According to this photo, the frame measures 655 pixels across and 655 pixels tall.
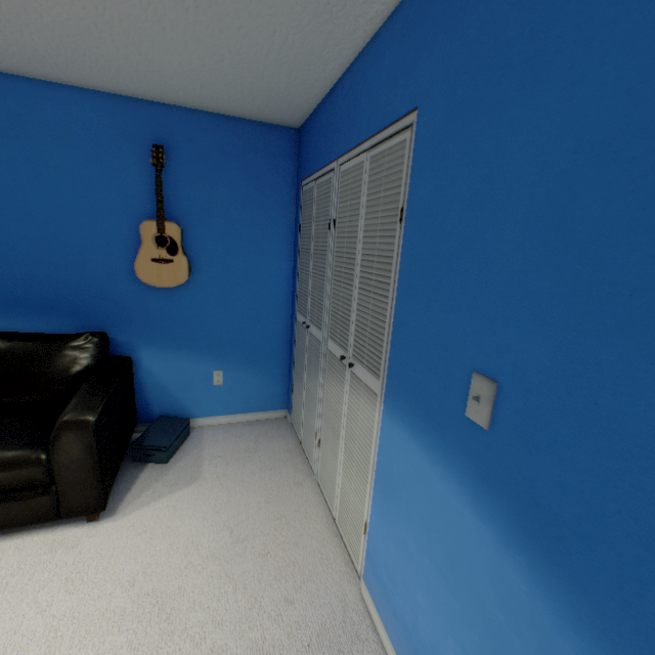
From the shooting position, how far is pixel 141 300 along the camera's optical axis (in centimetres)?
252

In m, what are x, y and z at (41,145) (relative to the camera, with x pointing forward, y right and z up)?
(2.11, -1.84, 1.17)

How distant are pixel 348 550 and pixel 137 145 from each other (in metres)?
2.89

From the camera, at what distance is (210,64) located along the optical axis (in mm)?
1719

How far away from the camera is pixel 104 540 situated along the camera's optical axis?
1.77m

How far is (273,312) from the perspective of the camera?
2875 mm

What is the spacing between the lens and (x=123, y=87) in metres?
2.06

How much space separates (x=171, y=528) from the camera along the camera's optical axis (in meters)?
1.87

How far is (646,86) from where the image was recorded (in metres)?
0.53

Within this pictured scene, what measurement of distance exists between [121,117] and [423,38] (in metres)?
2.10

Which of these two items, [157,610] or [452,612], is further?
[157,610]

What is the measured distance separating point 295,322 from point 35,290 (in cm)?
186

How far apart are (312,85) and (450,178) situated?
54.2 inches

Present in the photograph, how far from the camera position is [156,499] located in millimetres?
2066

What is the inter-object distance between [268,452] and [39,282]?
205 centimetres

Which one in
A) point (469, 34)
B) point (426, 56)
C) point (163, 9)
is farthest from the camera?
point (163, 9)

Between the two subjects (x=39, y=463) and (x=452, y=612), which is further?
(x=39, y=463)

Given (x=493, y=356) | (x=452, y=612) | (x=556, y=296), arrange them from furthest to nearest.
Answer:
(x=452, y=612), (x=493, y=356), (x=556, y=296)

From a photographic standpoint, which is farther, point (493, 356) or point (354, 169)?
point (354, 169)

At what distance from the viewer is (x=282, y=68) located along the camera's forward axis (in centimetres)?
170

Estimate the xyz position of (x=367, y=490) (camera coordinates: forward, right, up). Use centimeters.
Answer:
(153, 19, -76)

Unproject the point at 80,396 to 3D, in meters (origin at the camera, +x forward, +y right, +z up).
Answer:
(1.86, -1.40, -0.39)

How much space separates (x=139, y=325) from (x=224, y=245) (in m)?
0.91
